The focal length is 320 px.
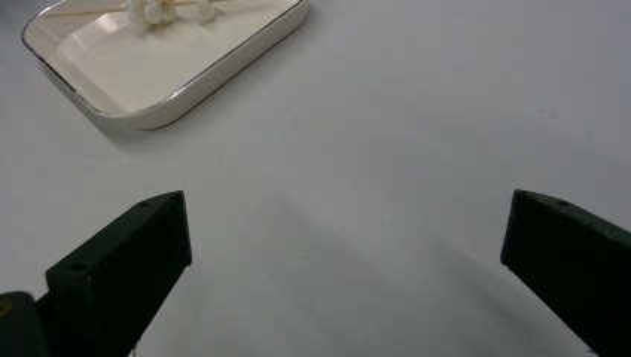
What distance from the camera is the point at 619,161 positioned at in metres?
0.13

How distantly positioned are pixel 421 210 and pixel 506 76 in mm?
90

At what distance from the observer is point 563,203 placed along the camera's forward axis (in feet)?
0.25

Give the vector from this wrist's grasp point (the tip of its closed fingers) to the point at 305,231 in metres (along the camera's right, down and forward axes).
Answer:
(-0.012, 0.015, 0.017)

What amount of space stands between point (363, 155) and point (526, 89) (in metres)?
0.09

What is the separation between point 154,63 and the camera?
198 mm

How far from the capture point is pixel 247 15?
213mm

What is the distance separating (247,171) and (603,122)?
15.9 centimetres

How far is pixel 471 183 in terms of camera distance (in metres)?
0.13

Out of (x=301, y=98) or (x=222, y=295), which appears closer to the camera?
(x=222, y=295)

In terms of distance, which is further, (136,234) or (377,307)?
(377,307)

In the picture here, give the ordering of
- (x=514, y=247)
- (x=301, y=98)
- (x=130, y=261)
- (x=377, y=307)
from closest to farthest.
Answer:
1. (x=130, y=261)
2. (x=514, y=247)
3. (x=377, y=307)
4. (x=301, y=98)

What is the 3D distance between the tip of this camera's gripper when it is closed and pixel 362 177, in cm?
3.0

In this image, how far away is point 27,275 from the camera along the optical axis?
133mm

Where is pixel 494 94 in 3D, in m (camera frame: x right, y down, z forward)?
(0.087, -0.041, 0.156)

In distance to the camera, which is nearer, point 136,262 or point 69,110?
point 136,262

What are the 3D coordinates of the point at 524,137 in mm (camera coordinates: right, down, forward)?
(92, -18, 141)

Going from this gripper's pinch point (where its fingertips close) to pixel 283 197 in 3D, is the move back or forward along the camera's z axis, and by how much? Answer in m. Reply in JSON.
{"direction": "forward", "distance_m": 0.026}

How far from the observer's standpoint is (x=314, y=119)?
16.0 cm

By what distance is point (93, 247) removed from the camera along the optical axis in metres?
0.06

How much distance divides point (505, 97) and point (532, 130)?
0.02 meters

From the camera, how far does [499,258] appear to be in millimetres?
115

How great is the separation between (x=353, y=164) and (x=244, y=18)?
0.14m

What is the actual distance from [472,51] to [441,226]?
10.7cm

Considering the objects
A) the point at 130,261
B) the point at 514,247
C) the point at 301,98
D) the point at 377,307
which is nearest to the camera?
the point at 130,261

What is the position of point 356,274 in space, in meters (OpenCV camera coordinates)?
(0.015, 0.035, 0.118)

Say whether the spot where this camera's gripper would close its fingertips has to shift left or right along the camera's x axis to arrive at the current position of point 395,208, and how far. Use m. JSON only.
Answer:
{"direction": "right", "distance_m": 0.023}
